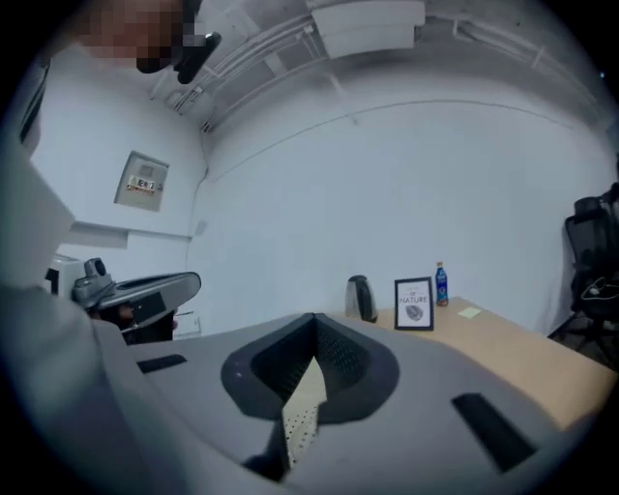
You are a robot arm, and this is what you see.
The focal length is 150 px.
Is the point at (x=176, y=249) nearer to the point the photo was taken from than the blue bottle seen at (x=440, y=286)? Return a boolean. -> false
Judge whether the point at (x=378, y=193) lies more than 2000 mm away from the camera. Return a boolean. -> false
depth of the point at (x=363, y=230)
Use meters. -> About 0.794 m.
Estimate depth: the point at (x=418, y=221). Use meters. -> 0.685 m, roughly.
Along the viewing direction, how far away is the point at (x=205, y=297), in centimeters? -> It's about 128.0 cm away.
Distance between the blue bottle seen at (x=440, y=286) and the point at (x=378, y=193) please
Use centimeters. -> Approximately 60.8 cm.
